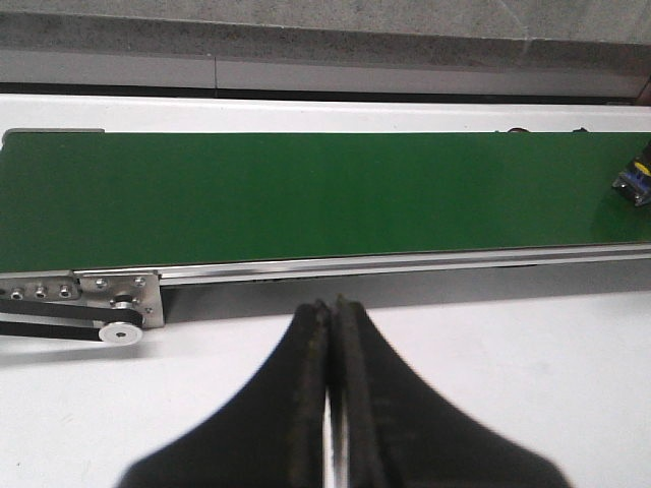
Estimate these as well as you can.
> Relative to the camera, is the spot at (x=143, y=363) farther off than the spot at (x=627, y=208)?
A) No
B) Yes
A) No
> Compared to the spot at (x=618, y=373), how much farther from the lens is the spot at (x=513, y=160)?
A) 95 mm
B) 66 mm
B) 66 mm
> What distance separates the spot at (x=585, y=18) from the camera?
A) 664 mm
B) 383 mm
A) 664 mm
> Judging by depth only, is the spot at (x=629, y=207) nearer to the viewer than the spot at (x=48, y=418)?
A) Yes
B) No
B) No
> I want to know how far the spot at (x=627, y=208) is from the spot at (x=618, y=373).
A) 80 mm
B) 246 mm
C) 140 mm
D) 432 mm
C) 140 mm
